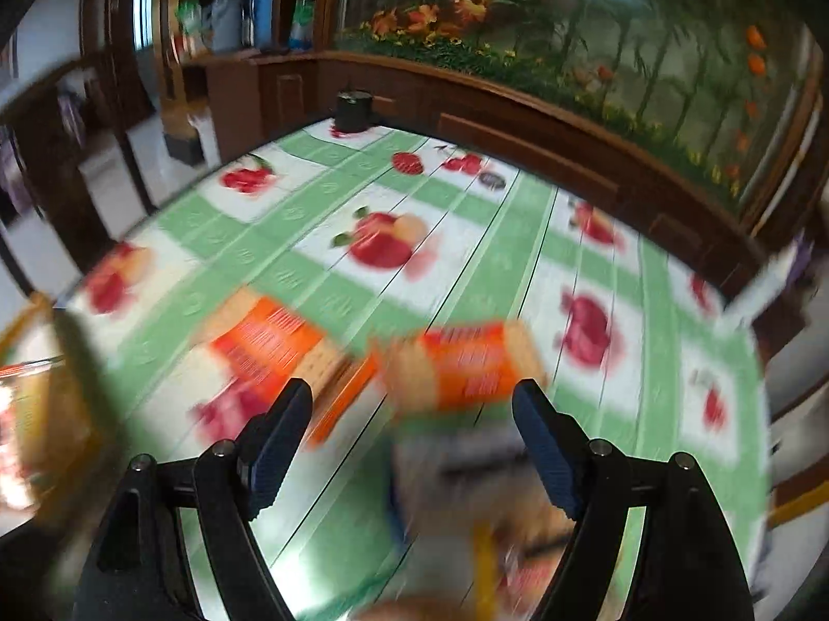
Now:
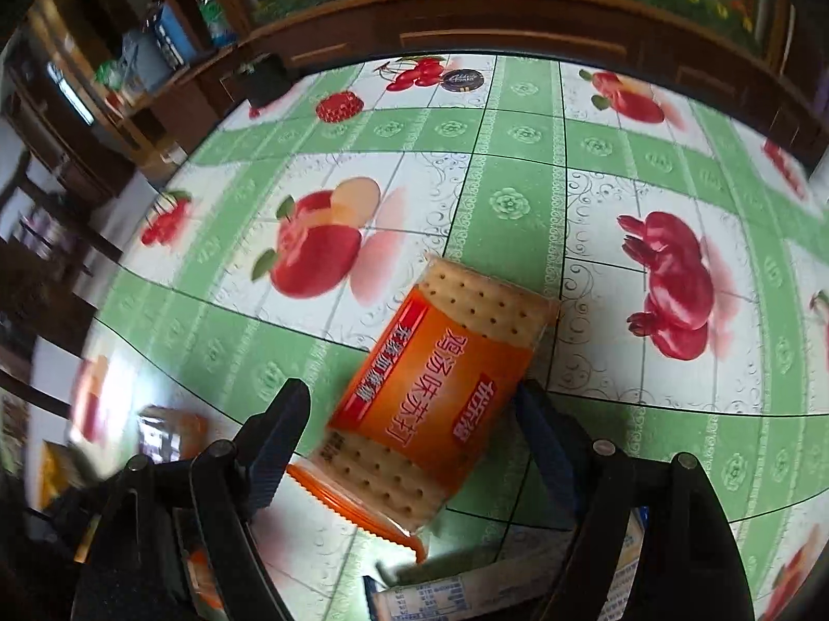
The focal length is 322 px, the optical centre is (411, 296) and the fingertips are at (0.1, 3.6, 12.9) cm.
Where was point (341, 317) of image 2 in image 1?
[392, 289]
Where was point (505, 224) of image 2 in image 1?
[496, 272]
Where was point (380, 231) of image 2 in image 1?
[425, 251]
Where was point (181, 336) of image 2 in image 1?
[255, 259]
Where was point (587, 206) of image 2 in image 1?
[545, 277]
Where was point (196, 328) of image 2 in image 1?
[272, 259]
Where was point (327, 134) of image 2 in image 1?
[396, 178]
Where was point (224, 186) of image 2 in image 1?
[309, 177]
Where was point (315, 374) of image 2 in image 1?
[369, 315]
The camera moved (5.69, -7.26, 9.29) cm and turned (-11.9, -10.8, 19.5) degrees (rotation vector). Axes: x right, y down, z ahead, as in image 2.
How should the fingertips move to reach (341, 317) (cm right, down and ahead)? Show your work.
In image 1: (392, 289)
Lens distortion: small
With the camera's turn undone = (392, 289) rotated by (11.9, 10.8, -19.5) degrees = (439, 218)
Parallax in y = 218 - 317 = -99 px
Pixels from centre = 218 - 296 = -78 px
Depth = (focal length * move down - pixels from centre * move ahead) / parallax = (322 * (-7.26) - (-78) * 9.29) / (-99) = (-2337.72 - (-724.62)) / (-99) = -1613.1 / (-99) = 16.3 cm
Right of the camera = (x - centre x) * depth / focal length = (341 - 411) * 16.3 / 322 = -3.5 cm
Down from the camera = (y - centre y) * depth / focal length = (317 - 296) * 16.3 / 322 = 1.1 cm
Offset = (right, down, depth) - fingertips = (-3.5, 1.1, 16.3) - (0.1, 3.6, 12.9) = (-3.6, -2.5, 3.4) cm
Between the fingers? no
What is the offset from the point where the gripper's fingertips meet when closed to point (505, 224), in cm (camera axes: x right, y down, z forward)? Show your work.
In image 1: (496, 272)
Lens distortion: small
With the camera's turn undone = (496, 272) rotated by (11.9, 10.8, -19.5) degrees = (543, 158)
Parallax in y = 158 - 224 = -66 px
Pixels from centre = 158 - 296 = -138 px
Depth = (focal length * move down - pixels from centre * move ahead) / parallax = (322 * (-7.26) - (-138) * 9.29) / (-66) = (-2337.72 - (-1282.02)) / (-66) = -1055.7 / (-66) = 16.0 cm
Right of the camera ~ 4.9 cm
Down from the camera ~ -3.8 cm
Offset = (right, down, depth) - fingertips = (4.9, -3.8, 16.0) - (0.1, 3.6, 12.9) = (4.8, -7.4, 3.1) cm
Between the fingers? no
